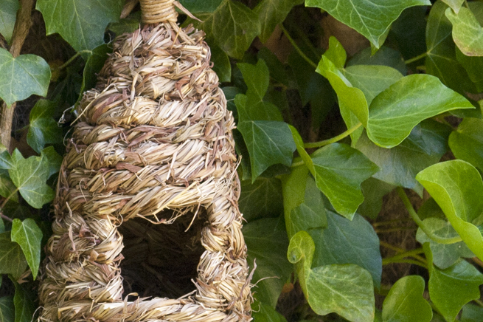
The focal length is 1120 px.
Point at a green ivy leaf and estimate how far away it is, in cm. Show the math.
Location: (386, 97)
Endpoints: (318, 70), (468, 107)
Span in pixels = sqrt((468 - 318)^2 + (107 - 70)^2) = 154 px
Physical span ≈ 7.3 cm
Distance from the camera = focal length * physical span / span in pixels = 1120 * 7.3 / 154 = 53.1 cm
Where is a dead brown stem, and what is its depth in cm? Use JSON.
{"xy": [19, 28], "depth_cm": 55.2}
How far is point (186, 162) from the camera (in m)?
0.500
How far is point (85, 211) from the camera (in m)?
0.512
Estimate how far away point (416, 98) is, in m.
0.532
